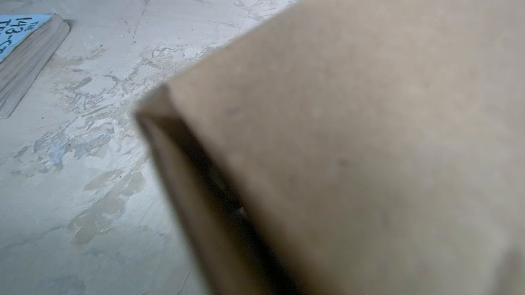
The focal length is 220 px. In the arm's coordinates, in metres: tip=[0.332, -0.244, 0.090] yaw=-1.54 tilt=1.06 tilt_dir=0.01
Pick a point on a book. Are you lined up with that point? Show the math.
Book: at (39, 27)
Spot straight below the gripper: (288, 263)
Error right in the picture ≈ -0.282 m
Error up in the picture ≈ 0.215 m
Picture right, in the arm's axes = (cos(yaw), sin(yaw)) = (cos(-1.54), sin(-1.54)) = (0.031, -1.000)
Picture up, in the arm's axes = (-sin(yaw), cos(yaw)) = (1.000, 0.031)
Move = error right × picture right + error up × picture up = -0.282 × (0.031, -1.000) + 0.215 × (1.000, 0.031) = (0.206, 0.289) m
New position = tip + move = (0.332, -0.244) + (0.206, 0.289) = (0.538, 0.045) m
Distance to move = √(0.206² + 0.289²) = 0.355 m
Lined up (within 0.02 m)? 0.355 ≥ 0.02, so no
